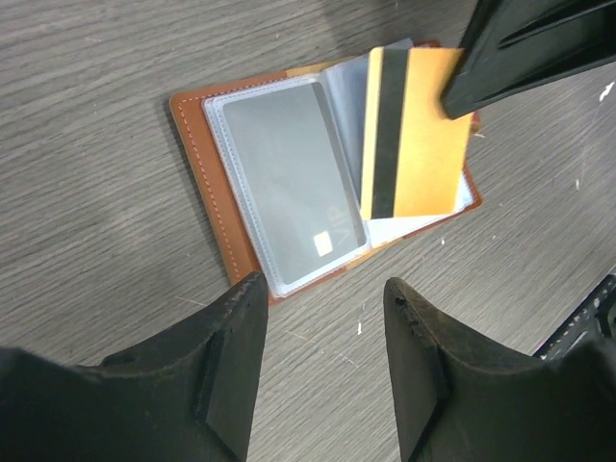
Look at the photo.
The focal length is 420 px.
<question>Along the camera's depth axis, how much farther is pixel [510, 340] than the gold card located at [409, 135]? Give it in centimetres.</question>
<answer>9.8</answer>
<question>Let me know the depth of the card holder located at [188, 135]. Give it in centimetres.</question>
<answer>17.7</answer>
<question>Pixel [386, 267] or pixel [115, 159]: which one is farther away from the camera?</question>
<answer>pixel [386, 267]</answer>
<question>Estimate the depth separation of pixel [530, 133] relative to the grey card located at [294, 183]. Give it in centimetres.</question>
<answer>9.9</answer>
